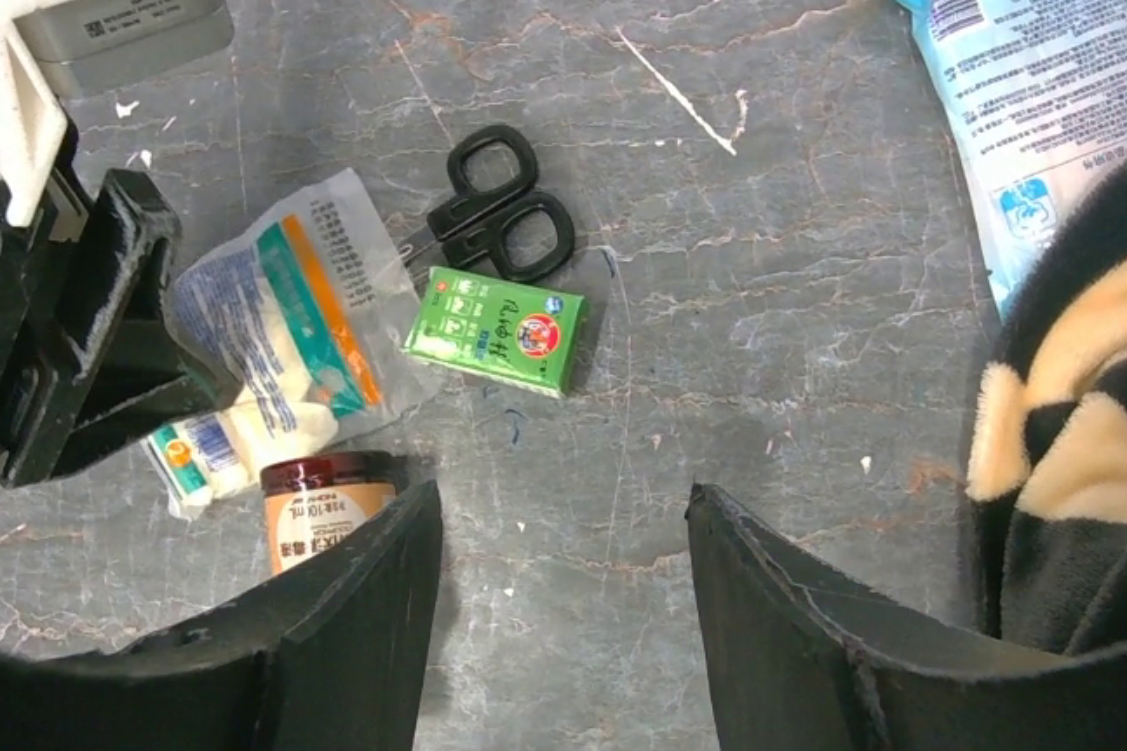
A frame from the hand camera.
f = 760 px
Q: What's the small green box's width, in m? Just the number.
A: 0.033
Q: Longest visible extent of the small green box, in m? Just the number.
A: 0.055
